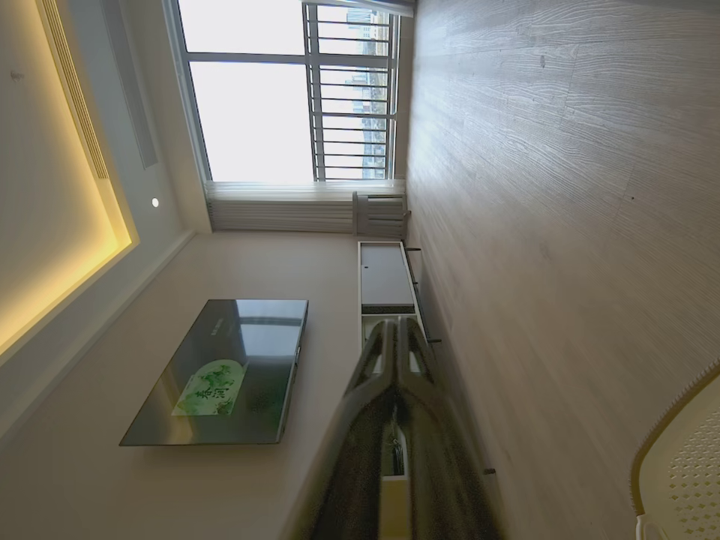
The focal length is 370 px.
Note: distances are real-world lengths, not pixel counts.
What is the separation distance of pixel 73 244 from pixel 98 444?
1.51 m

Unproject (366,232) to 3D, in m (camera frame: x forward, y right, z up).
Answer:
(3.730, 0.072, 0.377)

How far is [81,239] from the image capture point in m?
2.87

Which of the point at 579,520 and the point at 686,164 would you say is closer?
the point at 686,164

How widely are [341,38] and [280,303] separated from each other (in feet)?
8.34

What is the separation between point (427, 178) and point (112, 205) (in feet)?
8.16

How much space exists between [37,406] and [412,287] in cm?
226.8

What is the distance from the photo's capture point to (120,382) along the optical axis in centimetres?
234.5

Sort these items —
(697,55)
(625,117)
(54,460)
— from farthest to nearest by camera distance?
(54,460) > (625,117) > (697,55)

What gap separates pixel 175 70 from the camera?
338.8cm

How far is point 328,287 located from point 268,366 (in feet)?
3.20

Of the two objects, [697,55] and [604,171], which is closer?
[697,55]

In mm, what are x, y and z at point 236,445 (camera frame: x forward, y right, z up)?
(1899, -608, -876)

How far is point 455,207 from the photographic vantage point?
1.86 metres

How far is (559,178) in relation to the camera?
86.8cm

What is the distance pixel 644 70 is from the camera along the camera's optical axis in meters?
0.57

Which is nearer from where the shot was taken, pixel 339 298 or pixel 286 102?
pixel 339 298

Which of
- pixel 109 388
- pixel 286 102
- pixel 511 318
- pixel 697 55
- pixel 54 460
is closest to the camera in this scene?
pixel 697 55

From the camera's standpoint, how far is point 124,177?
10.693 feet

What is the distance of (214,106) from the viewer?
3.93m

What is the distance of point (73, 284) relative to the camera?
2.78m

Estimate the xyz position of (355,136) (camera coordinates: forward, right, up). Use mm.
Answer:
(3853, -35, 1376)

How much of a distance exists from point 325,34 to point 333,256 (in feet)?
6.84
